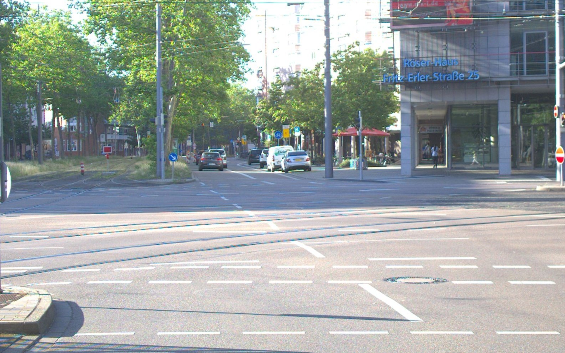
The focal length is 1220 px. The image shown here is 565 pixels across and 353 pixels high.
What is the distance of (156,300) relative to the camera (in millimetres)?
12693

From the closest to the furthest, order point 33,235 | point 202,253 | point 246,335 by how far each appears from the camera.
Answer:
point 246,335
point 202,253
point 33,235

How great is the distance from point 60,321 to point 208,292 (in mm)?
2715

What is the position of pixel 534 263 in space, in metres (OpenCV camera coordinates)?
(3.41, 1.17, 16.62)

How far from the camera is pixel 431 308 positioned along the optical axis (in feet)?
39.4

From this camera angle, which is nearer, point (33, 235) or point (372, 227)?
point (33, 235)

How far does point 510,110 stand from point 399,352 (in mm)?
54695

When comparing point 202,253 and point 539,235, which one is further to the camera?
point 539,235

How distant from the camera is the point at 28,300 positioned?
11.8 m

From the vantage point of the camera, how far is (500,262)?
16.7 meters

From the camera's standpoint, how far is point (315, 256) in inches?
694

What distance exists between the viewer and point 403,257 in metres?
17.5

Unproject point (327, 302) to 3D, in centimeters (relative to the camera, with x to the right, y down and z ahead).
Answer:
(46, 128, 1252)

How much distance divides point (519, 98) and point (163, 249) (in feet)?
150

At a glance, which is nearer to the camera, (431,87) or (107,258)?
(107,258)

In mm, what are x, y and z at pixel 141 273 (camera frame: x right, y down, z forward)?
(-1798, 1230, 15652)

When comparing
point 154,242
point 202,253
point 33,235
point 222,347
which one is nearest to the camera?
point 222,347

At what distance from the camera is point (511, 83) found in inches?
2468

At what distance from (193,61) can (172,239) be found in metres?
53.8

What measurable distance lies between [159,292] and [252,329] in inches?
115

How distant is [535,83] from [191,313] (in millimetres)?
53149

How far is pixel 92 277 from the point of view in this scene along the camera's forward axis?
1536cm

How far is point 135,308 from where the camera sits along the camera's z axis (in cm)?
1206
